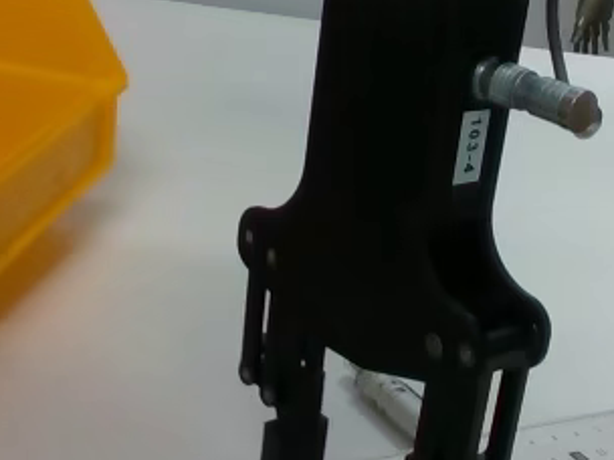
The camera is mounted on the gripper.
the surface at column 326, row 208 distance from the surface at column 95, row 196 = 28 centimetres
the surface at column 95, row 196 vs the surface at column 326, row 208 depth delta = 27 centimetres
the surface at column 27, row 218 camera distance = 44 centimetres
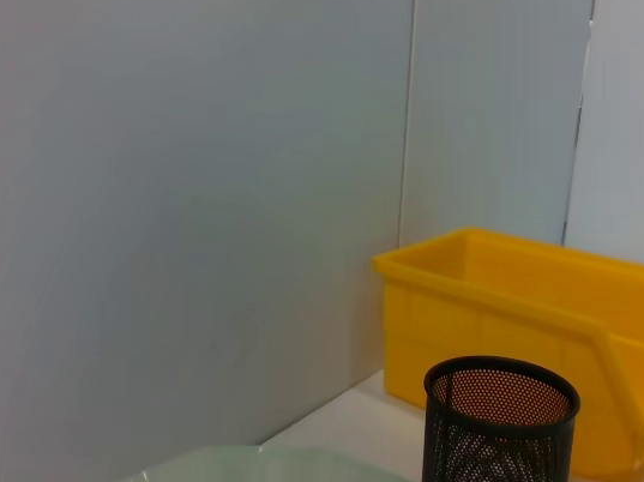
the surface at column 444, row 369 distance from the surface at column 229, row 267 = 15 centimetres
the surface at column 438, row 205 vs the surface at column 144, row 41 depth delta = 30 centimetres
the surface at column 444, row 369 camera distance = 44 centimetres
